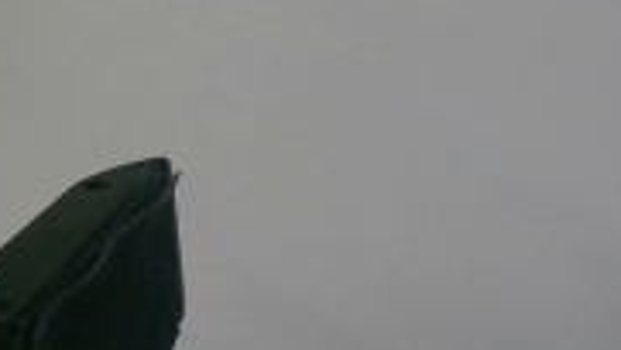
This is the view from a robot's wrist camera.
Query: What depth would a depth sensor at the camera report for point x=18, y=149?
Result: roughly 23.2 centimetres
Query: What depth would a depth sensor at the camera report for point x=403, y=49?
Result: roughly 23.2 centimetres
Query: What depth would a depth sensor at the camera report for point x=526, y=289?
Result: roughly 16.3 centimetres
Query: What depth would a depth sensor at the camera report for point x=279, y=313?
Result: roughly 17.2 centimetres
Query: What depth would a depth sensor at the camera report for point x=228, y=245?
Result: roughly 18.9 centimetres
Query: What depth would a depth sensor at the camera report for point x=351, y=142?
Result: roughly 20.6 centimetres
